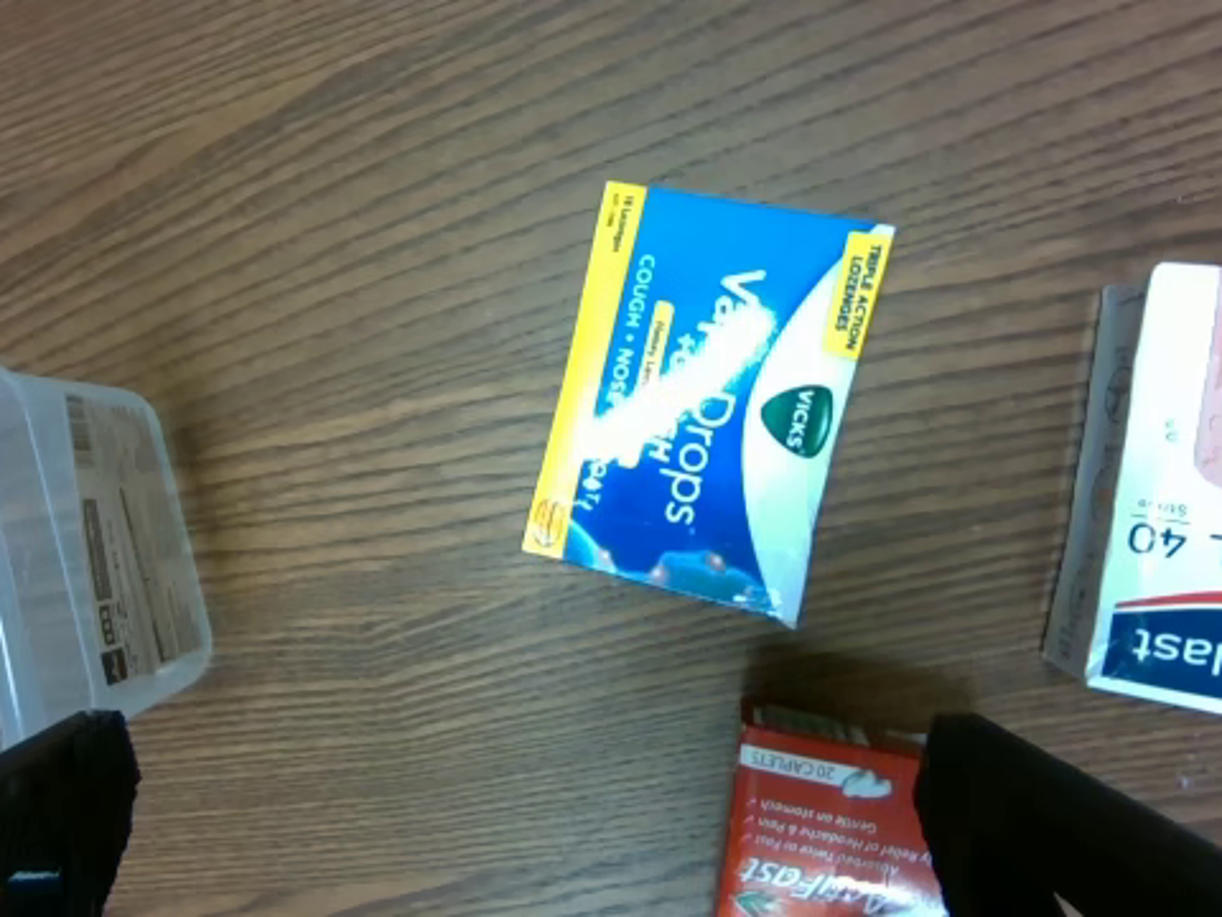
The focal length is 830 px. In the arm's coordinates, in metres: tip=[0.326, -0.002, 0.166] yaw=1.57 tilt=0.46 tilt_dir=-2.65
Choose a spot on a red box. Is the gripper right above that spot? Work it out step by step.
Red box: pixel (823, 844)
Going straight down, the gripper lands at: (632, 565)
Gap right in the image: about 0.054 m
Gap up in the image: about -0.073 m
Image right, in the arm's axes = (cos(yaw), sin(yaw)) = (cos(1.57), sin(1.57)) = (0.001, 1.000)
Image up, in the arm's axes = (-sin(yaw), cos(yaw)) = (-1.000, 0.001)
Move = gap right * image right + gap up * image up = 0.054 * (0.001, 1.000) + (-0.073) * (-1.000, 0.001) = (0.073, 0.054) m
New position = tip + move = (0.326, -0.002) + (0.073, 0.054) = (0.399, 0.052) m
Length of the move = sqrt(0.073^2 + 0.054^2) = 0.091 m
Lined up (within 0.02 m)? 0.091 >= 0.02, so no
